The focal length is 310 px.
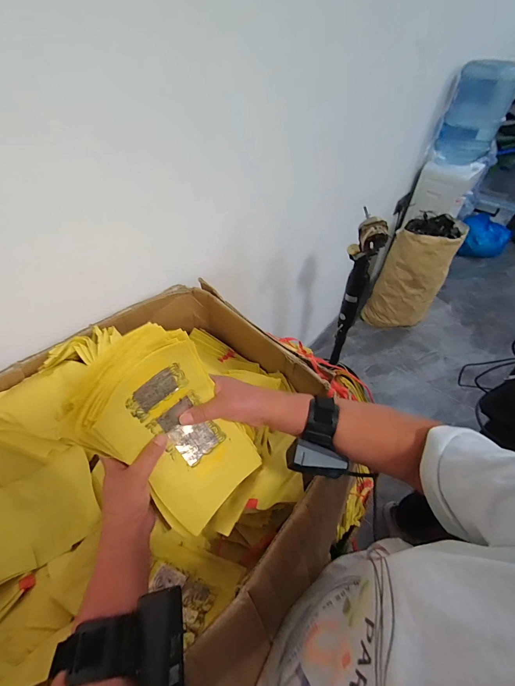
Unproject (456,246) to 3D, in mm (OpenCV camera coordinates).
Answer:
(970, -470, 1491)

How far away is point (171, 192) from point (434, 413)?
2.011 metres

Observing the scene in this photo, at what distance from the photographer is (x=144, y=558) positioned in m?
0.305

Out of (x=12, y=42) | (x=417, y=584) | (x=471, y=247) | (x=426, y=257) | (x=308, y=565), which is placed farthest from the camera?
(x=471, y=247)

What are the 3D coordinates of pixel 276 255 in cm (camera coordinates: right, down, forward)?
(15.3, -69.2, 242.9)

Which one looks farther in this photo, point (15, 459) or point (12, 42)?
point (12, 42)

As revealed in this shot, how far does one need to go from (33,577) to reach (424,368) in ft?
6.200

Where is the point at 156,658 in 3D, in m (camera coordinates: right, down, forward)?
(-0.079, 0.248, 0.241)

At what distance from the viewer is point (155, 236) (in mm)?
1661

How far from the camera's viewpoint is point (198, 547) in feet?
1.427

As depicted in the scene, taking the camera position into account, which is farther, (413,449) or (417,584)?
(413,449)

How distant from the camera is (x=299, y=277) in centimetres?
127.4

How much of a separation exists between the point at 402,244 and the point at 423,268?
16.5 cm

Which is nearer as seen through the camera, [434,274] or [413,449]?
[413,449]

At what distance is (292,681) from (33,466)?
0.424 metres

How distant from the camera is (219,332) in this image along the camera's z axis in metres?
0.734

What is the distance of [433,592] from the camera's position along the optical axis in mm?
207

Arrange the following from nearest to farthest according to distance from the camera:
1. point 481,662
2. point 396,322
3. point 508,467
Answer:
point 481,662 → point 508,467 → point 396,322

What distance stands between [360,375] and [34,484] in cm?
159.9

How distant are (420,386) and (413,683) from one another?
5.737ft

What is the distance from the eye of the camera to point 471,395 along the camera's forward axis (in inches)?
63.98

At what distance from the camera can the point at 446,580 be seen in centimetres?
20.8

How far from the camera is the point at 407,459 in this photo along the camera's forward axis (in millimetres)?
351
